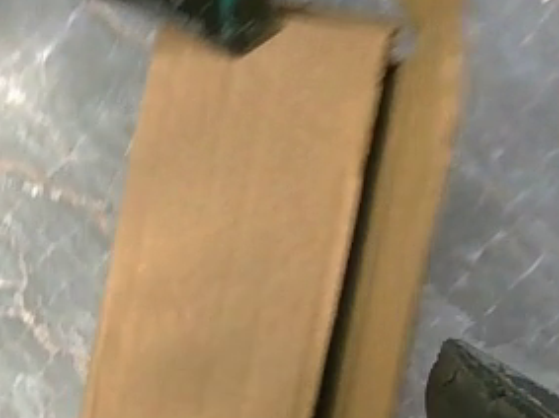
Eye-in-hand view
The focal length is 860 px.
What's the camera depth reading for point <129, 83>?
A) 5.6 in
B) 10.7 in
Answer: B) 10.7 in
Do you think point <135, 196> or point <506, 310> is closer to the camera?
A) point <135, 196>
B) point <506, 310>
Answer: A) point <135, 196>
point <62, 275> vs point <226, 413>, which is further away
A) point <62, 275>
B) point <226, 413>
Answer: A) point <62, 275>
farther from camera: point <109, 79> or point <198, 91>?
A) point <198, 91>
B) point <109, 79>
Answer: B) point <109, 79>
